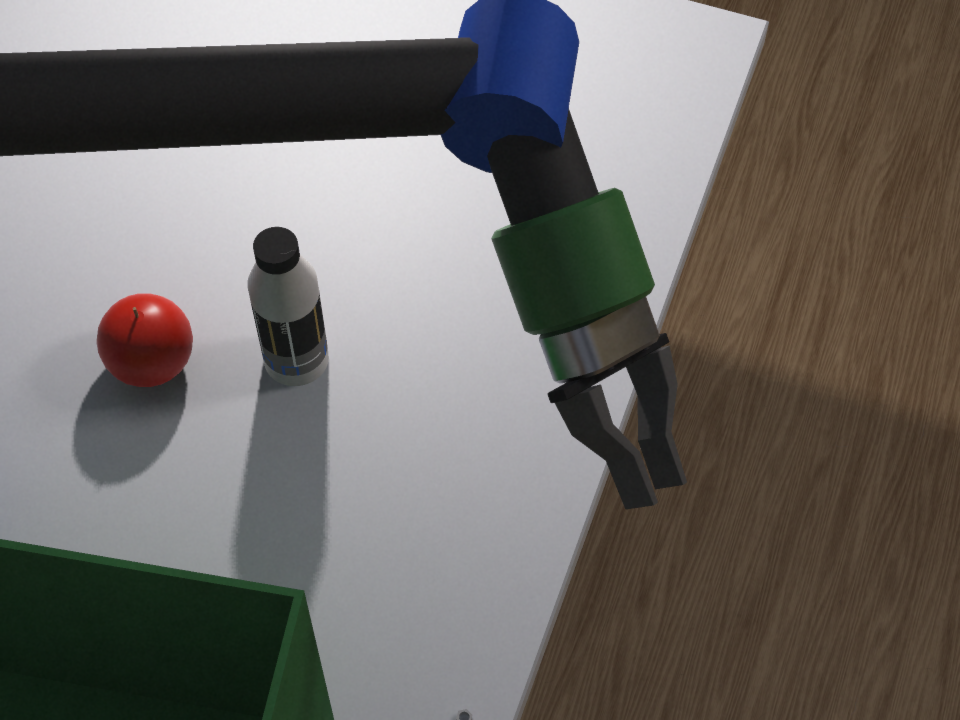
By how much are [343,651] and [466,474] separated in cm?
15.5

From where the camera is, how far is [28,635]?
3.152 feet

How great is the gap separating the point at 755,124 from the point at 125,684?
1.385m

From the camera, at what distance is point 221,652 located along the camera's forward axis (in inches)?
36.37

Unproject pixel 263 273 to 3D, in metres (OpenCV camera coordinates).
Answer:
(-0.145, -0.058, 1.050)

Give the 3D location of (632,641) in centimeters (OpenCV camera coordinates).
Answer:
(17.0, 31.4, 174.8)

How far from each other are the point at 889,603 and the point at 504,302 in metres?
0.800

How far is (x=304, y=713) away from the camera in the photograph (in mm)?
891

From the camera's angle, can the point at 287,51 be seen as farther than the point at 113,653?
No

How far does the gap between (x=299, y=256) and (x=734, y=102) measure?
43.6cm

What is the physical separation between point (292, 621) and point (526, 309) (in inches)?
8.05

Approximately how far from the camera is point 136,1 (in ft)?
4.433

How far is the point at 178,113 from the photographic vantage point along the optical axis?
2.511 feet

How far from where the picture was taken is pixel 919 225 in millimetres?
2050

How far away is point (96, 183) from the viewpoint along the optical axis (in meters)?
1.248

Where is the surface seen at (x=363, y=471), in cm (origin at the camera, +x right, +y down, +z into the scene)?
(-8.3, 7.9, 111.4)

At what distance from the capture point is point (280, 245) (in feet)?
3.413

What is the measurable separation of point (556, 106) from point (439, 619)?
40.4 centimetres

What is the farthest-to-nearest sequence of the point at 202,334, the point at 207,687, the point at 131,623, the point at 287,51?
the point at 202,334, the point at 207,687, the point at 131,623, the point at 287,51

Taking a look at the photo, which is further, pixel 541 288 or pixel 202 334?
pixel 202 334

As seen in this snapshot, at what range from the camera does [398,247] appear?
121.6cm

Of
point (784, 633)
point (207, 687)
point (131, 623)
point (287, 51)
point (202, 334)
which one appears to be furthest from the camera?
point (784, 633)
